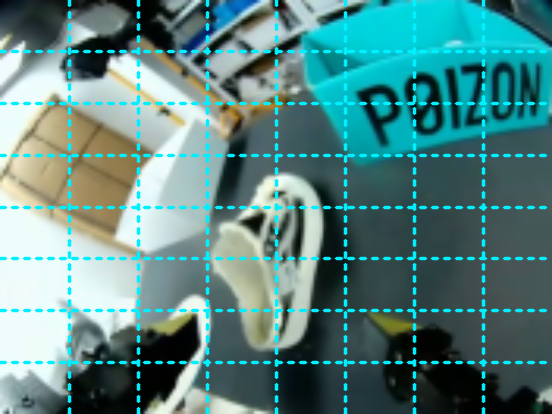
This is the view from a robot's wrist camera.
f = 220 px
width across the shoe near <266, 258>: 14.1 centimetres
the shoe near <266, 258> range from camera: 24.4 centimetres
